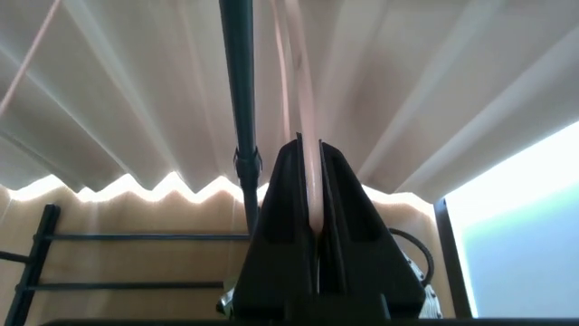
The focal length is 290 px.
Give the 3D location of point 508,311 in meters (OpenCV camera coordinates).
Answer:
(0.631, 0.423, 0.831)

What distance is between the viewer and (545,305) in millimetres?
725

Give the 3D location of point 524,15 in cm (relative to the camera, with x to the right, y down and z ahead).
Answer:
(38.6, -24.2, 47.6)

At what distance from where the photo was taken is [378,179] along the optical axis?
1039 millimetres

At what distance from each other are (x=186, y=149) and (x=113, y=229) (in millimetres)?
397

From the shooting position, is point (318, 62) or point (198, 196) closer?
point (318, 62)

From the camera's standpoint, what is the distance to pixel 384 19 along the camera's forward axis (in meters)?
0.519

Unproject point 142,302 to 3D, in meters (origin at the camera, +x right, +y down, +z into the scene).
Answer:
(-0.459, 0.435, 0.913)

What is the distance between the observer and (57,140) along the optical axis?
0.745 m

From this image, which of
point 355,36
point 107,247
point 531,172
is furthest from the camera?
point 107,247

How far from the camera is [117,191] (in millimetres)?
1041

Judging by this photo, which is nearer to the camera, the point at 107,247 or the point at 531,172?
the point at 531,172

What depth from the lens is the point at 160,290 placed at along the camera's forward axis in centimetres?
93.3

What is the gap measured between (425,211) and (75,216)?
125.8 cm

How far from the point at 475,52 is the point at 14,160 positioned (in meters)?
1.183

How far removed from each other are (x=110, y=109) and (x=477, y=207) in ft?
3.546

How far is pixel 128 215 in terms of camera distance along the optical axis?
3.315 feet

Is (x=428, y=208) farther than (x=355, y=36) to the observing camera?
Yes

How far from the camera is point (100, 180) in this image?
3.235ft

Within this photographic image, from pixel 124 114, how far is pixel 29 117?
19.5 centimetres

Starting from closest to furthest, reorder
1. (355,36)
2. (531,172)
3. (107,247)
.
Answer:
(355,36) < (531,172) < (107,247)

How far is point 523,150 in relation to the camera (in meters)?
0.736

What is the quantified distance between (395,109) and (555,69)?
11.61 inches
